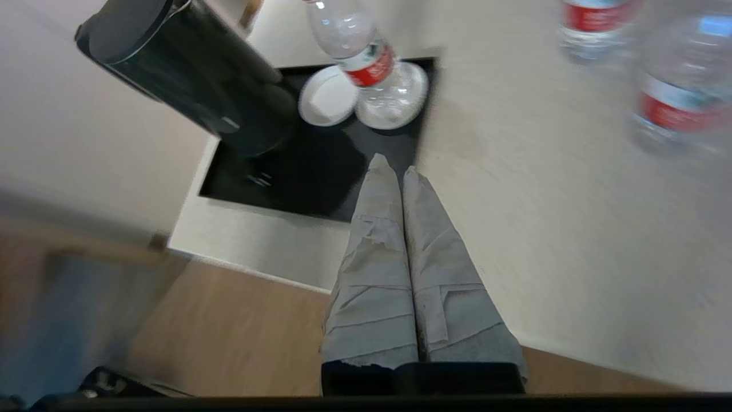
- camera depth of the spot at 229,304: 1581mm
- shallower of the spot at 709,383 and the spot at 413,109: the spot at 709,383
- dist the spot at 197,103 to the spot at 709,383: 574mm
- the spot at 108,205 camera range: 1342mm
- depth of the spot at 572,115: 414mm
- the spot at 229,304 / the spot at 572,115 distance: 1522mm
